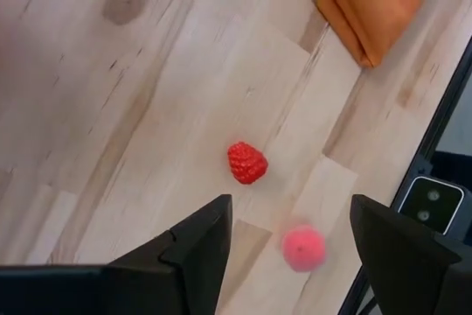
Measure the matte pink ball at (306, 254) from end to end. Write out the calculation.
Actual size ≈ 3.2 cm
Edge pixels: (294, 228), (314, 269)
Apparent size = √((314 - 294)² + (269 - 228)²) = 46 px
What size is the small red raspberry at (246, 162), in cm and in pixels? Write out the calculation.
Actual size ≈ 2.6 cm
Edge pixels: (234, 144), (257, 178)
Apparent size = √((257 - 234)² + (178 - 144)²) = 41 px
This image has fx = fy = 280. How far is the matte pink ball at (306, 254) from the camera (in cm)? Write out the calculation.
Depth = focal length × actual size / apparent size = 280 × 3.2 / 46 = 19.5 cm
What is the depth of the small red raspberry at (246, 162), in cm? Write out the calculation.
Depth = focal length × actual size / apparent size = 280 × 2.6 / 41 = 17.8 cm
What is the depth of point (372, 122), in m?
0.232
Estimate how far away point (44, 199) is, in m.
0.150
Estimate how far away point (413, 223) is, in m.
0.081
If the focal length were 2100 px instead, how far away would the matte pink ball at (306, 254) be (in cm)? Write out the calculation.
Depth = focal length × actual size / apparent size = 2100 × 3.2 / 46 = 146.1 cm
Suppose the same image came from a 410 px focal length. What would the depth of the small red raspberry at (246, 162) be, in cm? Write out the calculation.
Depth = focal length × actual size / apparent size = 410 × 2.6 / 41 = 26.0 cm
